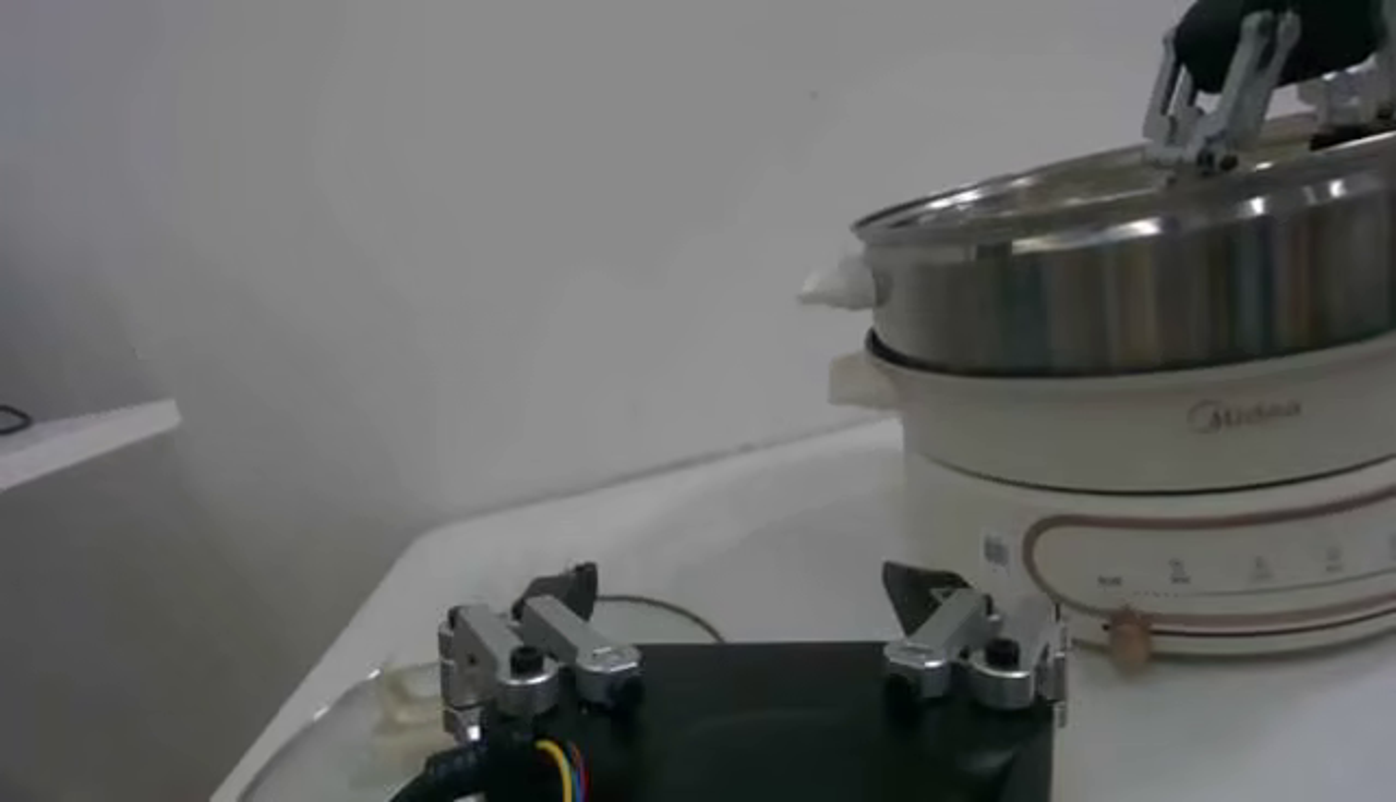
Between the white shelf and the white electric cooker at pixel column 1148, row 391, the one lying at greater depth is the white shelf.
